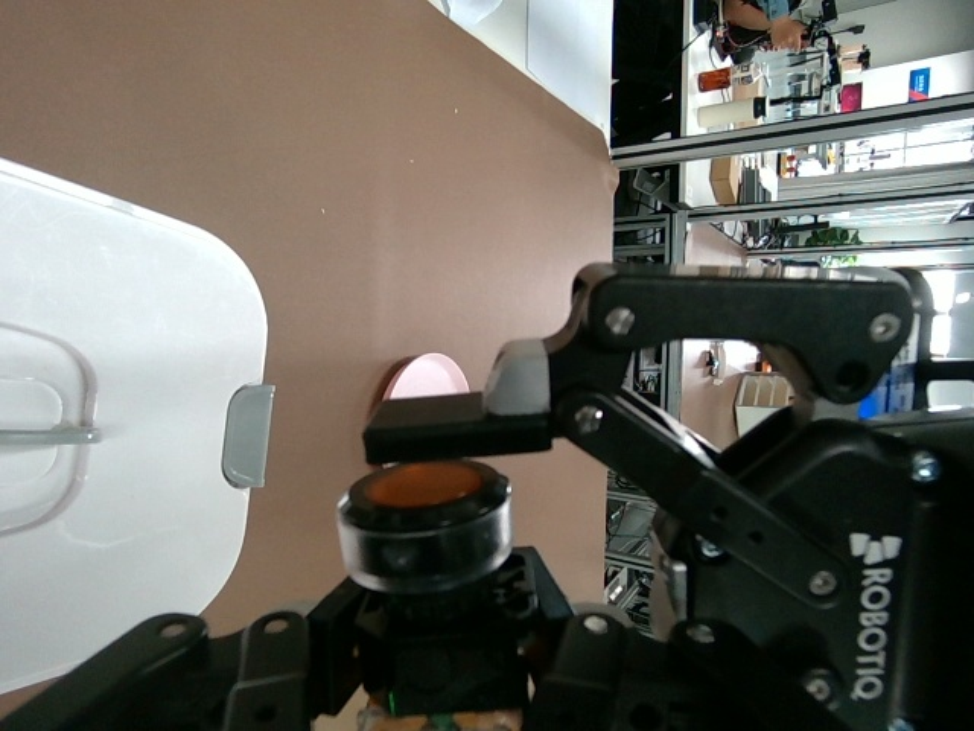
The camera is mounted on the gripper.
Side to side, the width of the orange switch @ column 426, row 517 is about 3 cm.
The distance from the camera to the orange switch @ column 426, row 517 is 11 cm.
